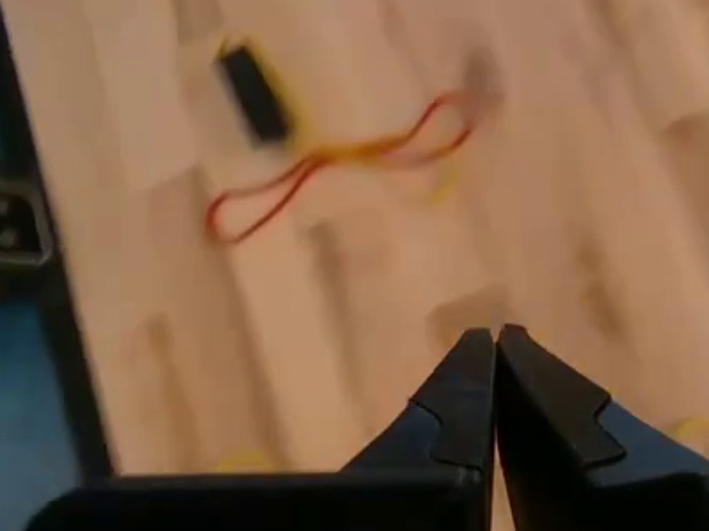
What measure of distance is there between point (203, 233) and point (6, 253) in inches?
3.69

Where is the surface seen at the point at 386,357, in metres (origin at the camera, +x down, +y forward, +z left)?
(0.045, 0.285, -0.017)

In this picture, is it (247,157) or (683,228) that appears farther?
(247,157)

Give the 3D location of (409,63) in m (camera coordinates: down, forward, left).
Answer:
(-0.105, 0.294, -0.029)

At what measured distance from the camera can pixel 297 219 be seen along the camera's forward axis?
306mm

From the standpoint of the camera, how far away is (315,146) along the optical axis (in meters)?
0.306

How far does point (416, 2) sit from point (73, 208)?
22.0 cm

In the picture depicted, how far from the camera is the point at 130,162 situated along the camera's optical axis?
339 millimetres

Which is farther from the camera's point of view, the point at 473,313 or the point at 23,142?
the point at 23,142

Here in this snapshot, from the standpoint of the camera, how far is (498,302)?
0.886ft

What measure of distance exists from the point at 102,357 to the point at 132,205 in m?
0.084

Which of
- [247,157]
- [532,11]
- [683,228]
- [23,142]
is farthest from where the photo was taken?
[23,142]

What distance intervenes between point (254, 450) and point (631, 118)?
247mm

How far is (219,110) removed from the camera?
0.325 m

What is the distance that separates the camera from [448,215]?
281 mm

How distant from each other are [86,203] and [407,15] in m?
0.205

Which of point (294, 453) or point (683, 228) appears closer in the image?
point (683, 228)

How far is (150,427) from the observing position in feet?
1.051

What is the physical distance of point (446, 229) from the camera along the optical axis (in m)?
0.281

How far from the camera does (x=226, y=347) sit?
0.311 metres

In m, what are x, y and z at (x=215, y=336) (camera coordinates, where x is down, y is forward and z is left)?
(0.037, 0.314, 0.070)

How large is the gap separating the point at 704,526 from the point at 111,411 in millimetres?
334

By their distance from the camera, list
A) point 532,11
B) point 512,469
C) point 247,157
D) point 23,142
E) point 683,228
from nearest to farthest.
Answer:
point 512,469 < point 683,228 < point 532,11 < point 247,157 < point 23,142
